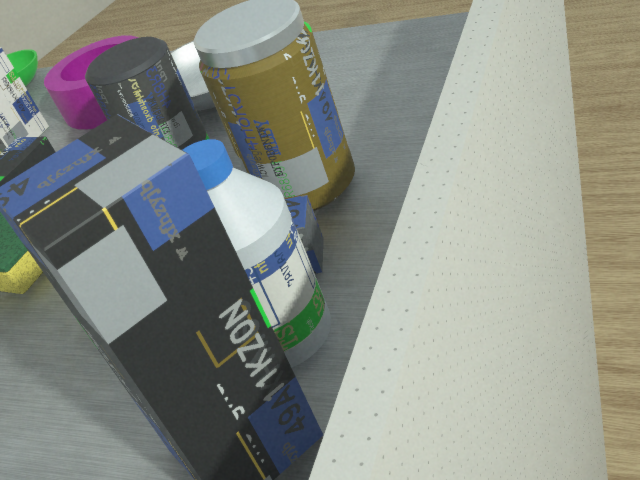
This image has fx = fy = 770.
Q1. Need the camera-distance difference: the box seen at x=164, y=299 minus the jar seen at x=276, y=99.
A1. I'd say -19.6cm.

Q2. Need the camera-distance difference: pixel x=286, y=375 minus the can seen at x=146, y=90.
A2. I'd say -23.5cm.

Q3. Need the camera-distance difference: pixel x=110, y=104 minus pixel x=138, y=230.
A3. I'd say 32.7cm.

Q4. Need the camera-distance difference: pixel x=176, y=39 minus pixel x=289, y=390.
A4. I'd say 296.4cm.

